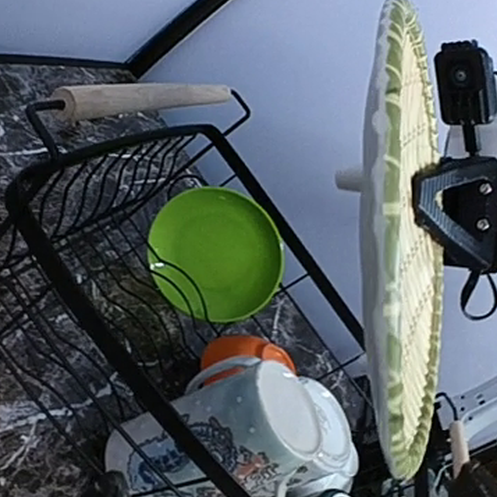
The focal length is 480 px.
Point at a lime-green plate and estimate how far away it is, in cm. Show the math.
Location: (215, 244)
Opposite edges: (148, 255), (283, 255)
Size in pixels = 283 - 148 = 135 px
True size ≈ 14.8 cm
Distance = focal length · true size / size in pixels = 480 · 14.8 / 135 = 52.6 cm
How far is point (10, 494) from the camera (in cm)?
25.3
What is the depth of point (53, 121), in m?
0.51
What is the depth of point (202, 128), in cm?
46.0
